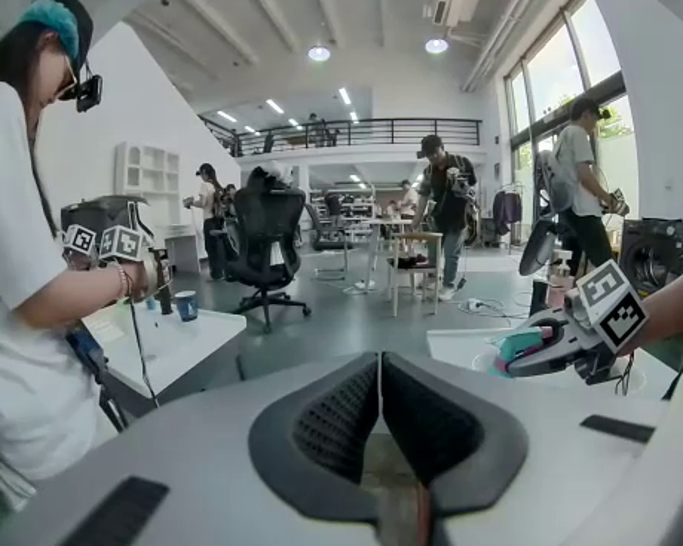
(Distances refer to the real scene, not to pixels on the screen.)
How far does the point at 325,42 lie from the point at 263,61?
2124 mm

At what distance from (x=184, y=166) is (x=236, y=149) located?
13.035ft

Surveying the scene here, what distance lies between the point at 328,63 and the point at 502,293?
296.26 inches

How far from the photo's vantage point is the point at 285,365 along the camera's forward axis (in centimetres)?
132.1

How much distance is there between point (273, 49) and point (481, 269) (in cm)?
848.9

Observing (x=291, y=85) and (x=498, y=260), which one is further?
(x=291, y=85)

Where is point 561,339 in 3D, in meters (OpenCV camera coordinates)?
(0.271, 0.094, 0.200)

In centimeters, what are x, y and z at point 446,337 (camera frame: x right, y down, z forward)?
(29.6, 19.4, 59.9)

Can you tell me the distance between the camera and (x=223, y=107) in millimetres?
6118

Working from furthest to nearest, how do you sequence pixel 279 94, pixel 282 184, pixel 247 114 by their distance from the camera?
pixel 247 114 → pixel 279 94 → pixel 282 184

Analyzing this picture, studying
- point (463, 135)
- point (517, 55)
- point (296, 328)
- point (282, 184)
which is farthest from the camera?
point (463, 135)

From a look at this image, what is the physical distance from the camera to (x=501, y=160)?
421.5 centimetres

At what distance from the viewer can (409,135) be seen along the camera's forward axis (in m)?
5.410

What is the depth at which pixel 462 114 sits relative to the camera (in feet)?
15.893

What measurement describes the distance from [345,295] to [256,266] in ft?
3.502

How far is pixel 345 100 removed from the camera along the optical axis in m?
5.968

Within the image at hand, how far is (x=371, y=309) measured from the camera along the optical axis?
2.026 meters

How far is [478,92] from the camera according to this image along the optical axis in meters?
4.482

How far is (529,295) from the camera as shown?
1.875 metres

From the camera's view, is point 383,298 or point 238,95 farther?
point 238,95

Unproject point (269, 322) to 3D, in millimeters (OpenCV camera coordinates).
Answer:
(-548, 380, 1709)

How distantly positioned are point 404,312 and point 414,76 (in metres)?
6.752

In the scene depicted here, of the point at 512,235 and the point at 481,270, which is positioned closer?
the point at 481,270
